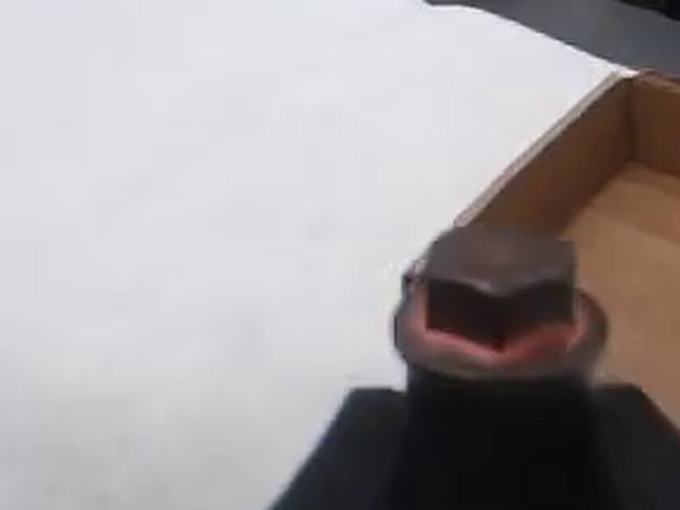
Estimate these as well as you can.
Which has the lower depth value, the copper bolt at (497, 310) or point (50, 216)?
the copper bolt at (497, 310)
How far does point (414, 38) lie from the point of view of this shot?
571mm
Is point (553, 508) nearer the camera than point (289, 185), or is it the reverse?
point (553, 508)
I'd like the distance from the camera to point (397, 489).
105mm
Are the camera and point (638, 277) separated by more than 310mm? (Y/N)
Y
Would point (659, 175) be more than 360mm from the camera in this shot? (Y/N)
Y
